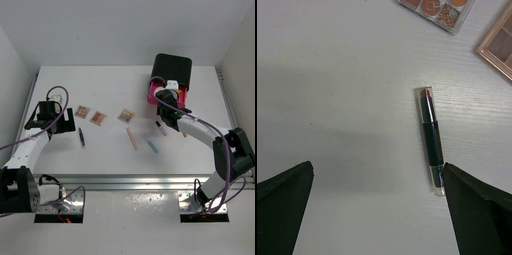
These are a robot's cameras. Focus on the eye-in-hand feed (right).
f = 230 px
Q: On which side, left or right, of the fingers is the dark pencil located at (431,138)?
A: The dark pencil located at (431,138)? right.
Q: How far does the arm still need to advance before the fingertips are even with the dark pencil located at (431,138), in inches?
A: About 2.9 inches along the axis.
